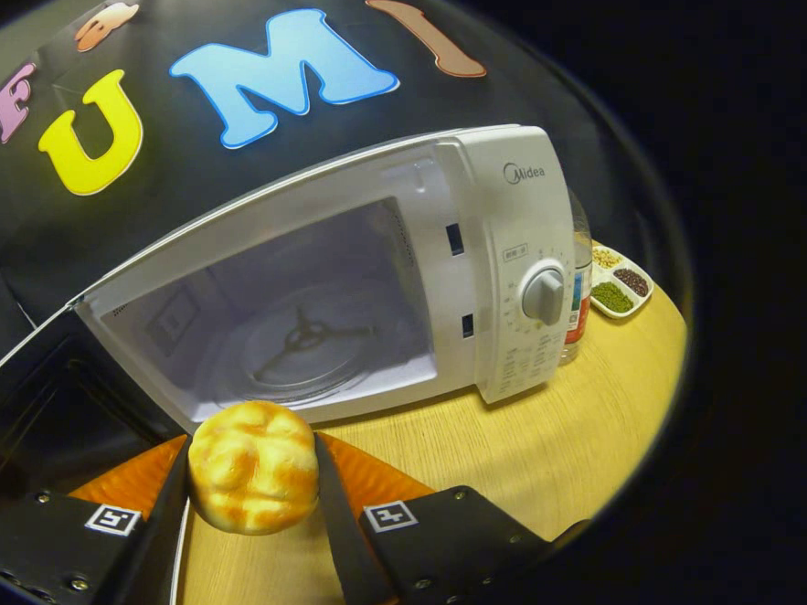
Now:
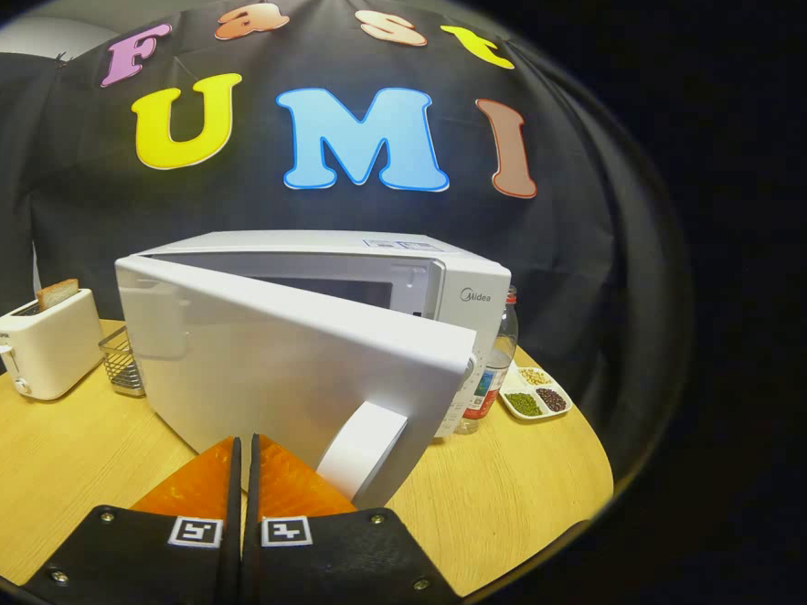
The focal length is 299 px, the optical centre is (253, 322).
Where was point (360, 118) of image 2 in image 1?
[264, 52]
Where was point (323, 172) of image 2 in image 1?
[259, 118]
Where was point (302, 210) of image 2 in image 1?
[258, 166]
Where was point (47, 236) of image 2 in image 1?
[34, 301]
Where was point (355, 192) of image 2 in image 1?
[304, 124]
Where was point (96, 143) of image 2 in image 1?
[28, 196]
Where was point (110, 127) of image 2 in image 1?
[31, 175]
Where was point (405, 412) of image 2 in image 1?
moved
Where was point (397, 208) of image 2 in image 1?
[360, 124]
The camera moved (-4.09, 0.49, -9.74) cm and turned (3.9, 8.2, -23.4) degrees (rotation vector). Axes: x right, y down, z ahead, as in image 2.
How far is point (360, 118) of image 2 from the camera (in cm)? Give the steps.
Same point in image 1: (264, 52)
Lens distortion: too large to triangulate
Depth by eye ≈ 45.6 cm
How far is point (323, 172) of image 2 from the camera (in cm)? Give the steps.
Same point in image 1: (259, 118)
Lens distortion: too large to triangulate
Depth by eye ≈ 54.5 cm
